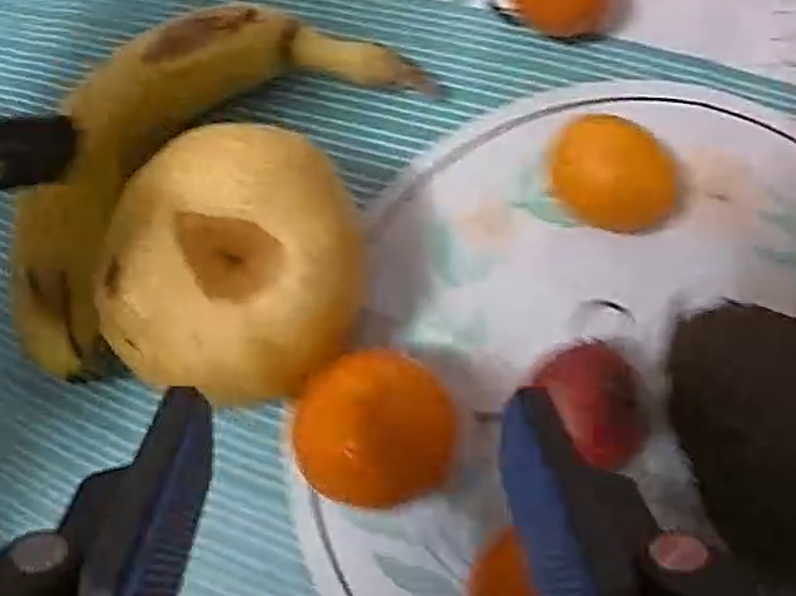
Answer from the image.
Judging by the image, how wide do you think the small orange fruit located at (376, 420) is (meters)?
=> 0.039m.
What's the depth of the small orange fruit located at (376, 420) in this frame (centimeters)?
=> 17.1cm.
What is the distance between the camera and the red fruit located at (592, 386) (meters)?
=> 0.169m.
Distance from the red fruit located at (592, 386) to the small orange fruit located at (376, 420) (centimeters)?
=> 5.1cm.
